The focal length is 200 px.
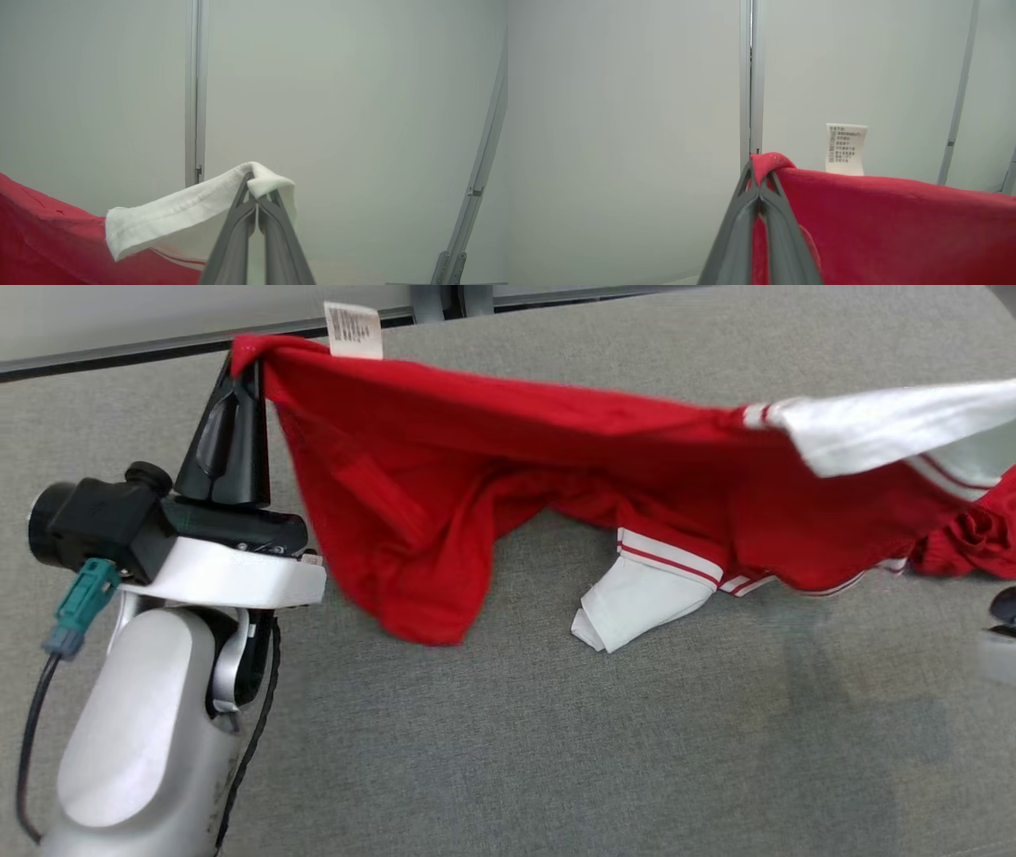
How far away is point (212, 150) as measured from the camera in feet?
2.280

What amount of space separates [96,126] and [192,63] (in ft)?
1.346

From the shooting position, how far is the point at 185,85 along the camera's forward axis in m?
0.662

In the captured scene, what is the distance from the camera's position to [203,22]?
0.621 meters

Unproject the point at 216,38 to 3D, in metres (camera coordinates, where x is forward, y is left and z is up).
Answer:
(0.629, 0.113, 0.388)

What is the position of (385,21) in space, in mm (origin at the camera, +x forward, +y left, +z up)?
(600, -425, 437)

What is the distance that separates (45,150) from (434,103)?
139.7cm

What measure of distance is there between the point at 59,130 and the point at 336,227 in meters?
1.077

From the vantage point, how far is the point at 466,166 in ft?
2.225

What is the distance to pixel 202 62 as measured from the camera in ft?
2.116

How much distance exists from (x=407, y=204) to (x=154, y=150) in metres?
0.947

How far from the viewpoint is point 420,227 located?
0.722 meters

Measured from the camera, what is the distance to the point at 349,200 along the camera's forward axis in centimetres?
71.3

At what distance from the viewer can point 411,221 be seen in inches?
28.34

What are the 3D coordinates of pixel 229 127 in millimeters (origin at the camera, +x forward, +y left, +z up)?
(679, 78, 106)

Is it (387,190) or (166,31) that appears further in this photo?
(387,190)

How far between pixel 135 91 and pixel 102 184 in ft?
1.220

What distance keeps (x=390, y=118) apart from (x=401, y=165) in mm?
170

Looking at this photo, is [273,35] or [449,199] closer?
[273,35]

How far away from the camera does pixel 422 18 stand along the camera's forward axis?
59.2 centimetres

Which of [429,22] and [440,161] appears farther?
[440,161]
